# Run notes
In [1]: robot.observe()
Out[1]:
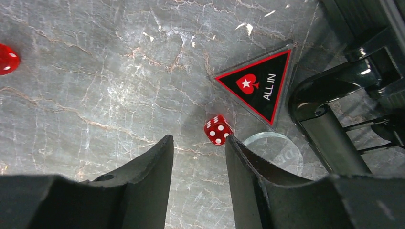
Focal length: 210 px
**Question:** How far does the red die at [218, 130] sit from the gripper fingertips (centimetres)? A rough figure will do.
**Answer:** roughly 2 centimeters

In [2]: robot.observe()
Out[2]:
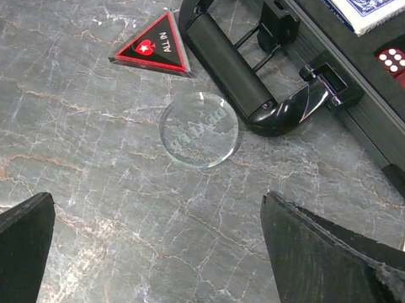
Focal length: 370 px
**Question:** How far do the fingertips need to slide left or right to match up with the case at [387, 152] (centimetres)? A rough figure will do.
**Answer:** right by 14 centimeters

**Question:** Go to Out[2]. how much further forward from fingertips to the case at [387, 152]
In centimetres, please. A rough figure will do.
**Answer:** roughly 6 centimeters

